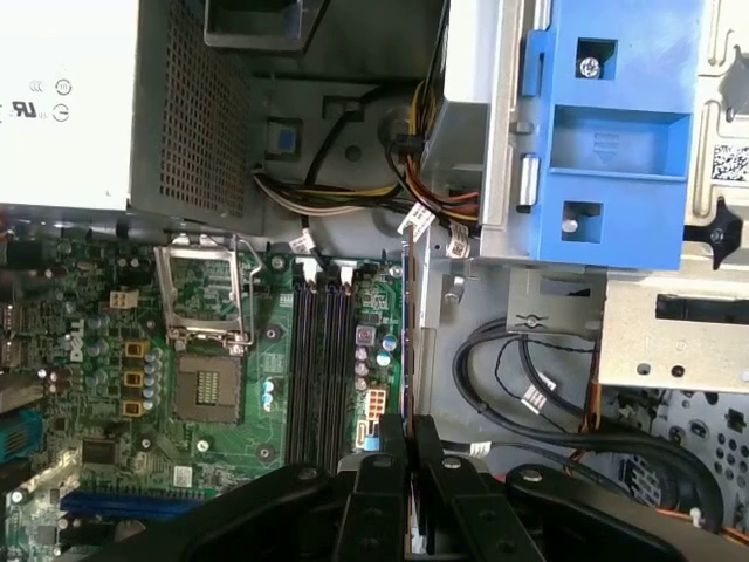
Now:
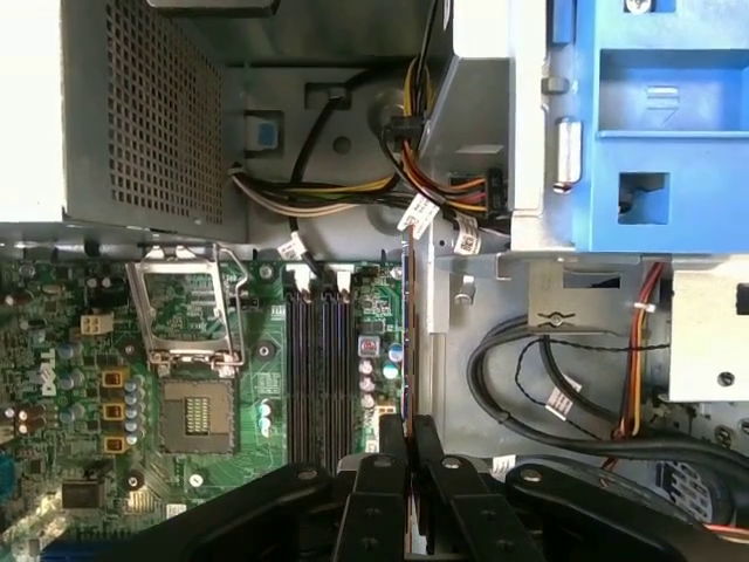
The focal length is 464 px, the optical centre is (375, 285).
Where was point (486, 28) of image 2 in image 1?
[471, 79]
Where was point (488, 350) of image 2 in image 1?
[473, 346]
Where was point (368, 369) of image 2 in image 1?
[363, 356]
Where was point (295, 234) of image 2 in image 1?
[306, 231]
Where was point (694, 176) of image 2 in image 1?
[623, 207]
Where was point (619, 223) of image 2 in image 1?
[562, 239]
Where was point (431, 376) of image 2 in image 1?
[420, 366]
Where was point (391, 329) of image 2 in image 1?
[386, 322]
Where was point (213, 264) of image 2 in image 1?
[232, 252]
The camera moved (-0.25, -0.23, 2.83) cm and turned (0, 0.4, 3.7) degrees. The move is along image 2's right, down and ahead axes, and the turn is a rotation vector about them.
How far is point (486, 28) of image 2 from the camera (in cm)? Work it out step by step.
Match in image 1: (471, 79)
Lens distortion: small
Corrected for the turn = (471, 79) rotated by (0, -0.4, -3.7) degrees = (454, 74)
Disparity in y = 74 - 28 = 46 px
Pixels from centre = 74 - 285 = -211 px
Depth = (focal length * move down - pixels from centre * move ahead) / disparity = (464 * (-0.23) - (-211) * 2.83) / 46 = (-106.72 - (-597.13)) / 46 = 490.41 / 46 = 10.7 cm
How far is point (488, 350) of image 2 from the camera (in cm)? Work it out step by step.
Match in image 1: (473, 346)
Lens distortion: small
Corrected for the turn = (473, 346) rotated by (0, -0.4, -3.7) degrees = (473, 340)
Disparity in x = 473 - 488 = -15 px
Pixels from centre = 473 - 375 = 98 px
Depth = (focal length * move right - pixels from centre * move ahead) / disparity = (464 * (-0.25) - 98 * 2.83) / (-15) = (-116 - 277.34) / (-15) = -393.34 / (-15) = 26.2 cm
